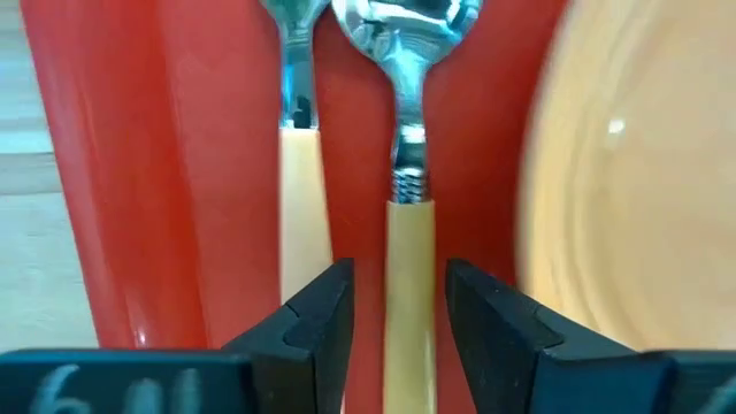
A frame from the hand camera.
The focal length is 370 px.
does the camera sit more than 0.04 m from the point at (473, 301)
yes

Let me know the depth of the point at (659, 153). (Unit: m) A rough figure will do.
0.11

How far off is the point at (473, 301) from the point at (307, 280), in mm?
49

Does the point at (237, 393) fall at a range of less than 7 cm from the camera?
yes

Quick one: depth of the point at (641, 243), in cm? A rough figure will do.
12

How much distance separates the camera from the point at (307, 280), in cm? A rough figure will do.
11

